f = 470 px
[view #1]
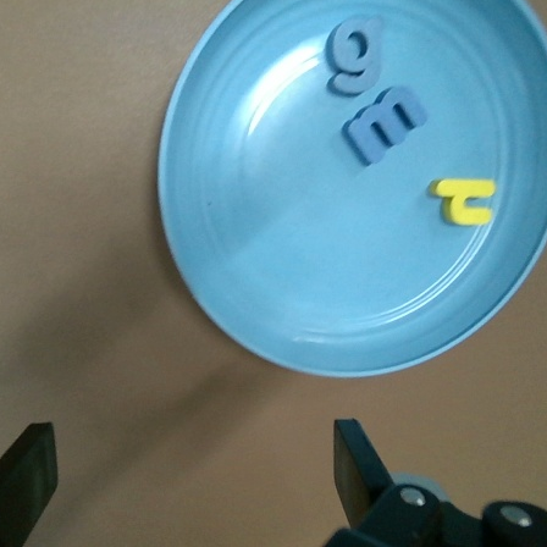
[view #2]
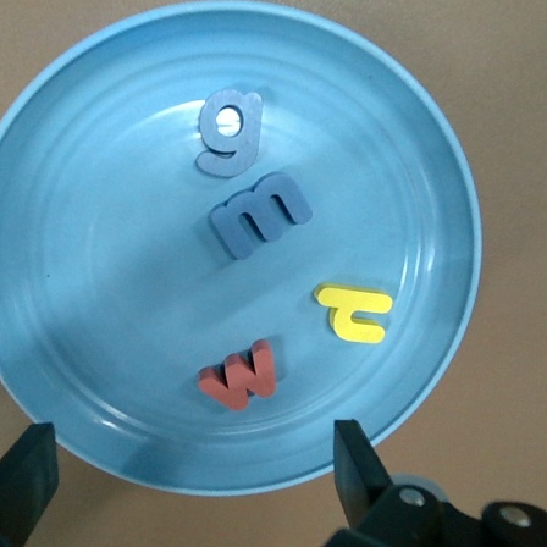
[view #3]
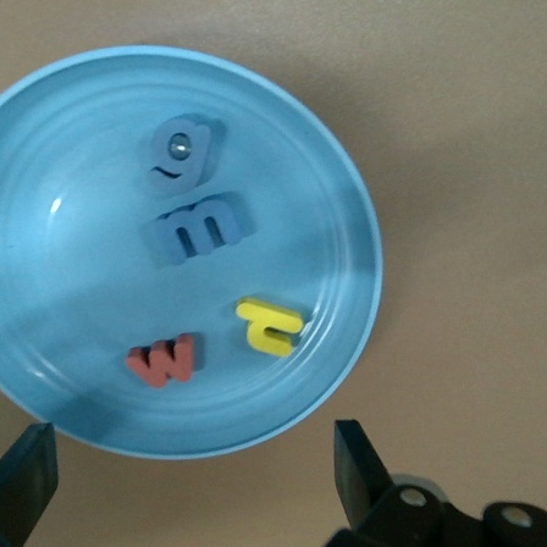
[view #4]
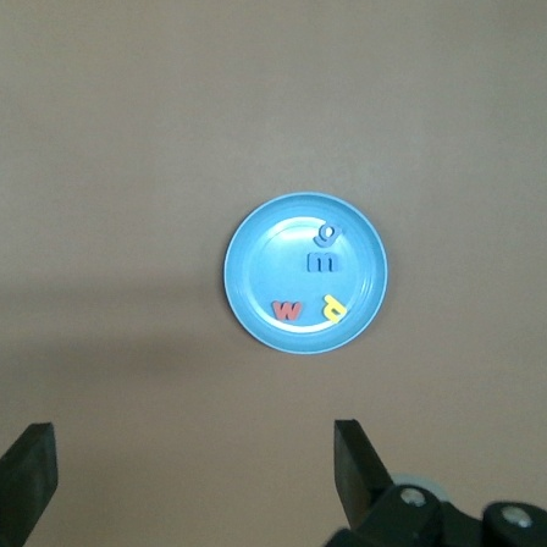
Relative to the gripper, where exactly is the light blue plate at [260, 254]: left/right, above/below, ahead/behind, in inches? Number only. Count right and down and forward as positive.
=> (2.2, -0.5, 16.8)
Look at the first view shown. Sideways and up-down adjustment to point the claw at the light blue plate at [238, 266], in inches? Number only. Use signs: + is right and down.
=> (0.7, -1.8)
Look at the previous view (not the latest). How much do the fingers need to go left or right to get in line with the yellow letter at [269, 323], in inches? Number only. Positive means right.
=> 1.2
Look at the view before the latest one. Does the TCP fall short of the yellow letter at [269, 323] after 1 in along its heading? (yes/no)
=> yes
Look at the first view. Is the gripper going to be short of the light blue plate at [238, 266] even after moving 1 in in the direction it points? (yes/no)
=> yes
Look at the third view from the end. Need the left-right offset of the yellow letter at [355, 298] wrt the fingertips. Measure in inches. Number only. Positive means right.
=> 2.6
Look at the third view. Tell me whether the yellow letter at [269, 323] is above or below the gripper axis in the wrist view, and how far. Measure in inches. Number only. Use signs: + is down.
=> -0.8
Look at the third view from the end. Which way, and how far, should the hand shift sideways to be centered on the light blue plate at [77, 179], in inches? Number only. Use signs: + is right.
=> -1.9
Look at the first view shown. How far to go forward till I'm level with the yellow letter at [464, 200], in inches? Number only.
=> 3.4
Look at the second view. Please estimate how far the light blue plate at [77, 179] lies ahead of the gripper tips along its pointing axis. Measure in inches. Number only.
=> 1.2
